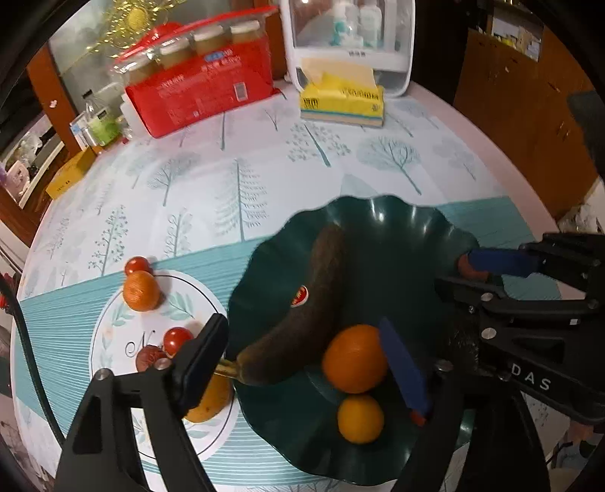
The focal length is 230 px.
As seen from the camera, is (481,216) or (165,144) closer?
(481,216)

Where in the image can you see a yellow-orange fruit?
(212, 401)

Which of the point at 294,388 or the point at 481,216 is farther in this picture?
the point at 481,216

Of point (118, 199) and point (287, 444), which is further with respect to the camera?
point (118, 199)

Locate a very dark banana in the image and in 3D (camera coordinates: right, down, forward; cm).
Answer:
(314, 303), at (0.9, 3.1, 15.2)

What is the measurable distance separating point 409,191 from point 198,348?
26.3cm

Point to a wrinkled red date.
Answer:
(149,358)

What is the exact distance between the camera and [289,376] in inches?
5.61

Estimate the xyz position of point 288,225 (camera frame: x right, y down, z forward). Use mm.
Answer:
(-11, -27, 201)

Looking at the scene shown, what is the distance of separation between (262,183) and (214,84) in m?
0.271

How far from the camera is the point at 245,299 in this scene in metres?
0.173

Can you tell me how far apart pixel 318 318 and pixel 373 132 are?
303mm

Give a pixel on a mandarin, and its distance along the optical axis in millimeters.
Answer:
(141, 290), 176 millimeters

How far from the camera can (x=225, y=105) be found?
38.3 cm

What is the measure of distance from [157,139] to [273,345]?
1.612 ft

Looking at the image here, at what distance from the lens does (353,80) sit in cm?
29.5

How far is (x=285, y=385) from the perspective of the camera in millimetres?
150

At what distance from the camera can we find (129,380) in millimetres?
61

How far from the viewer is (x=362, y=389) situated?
127 millimetres

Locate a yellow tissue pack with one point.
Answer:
(342, 102)

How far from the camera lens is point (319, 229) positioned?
0.204 m

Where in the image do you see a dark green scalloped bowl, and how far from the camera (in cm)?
(416, 223), 20.1 cm

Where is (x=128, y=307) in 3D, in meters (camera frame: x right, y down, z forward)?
(-0.190, 0.056, 0.200)
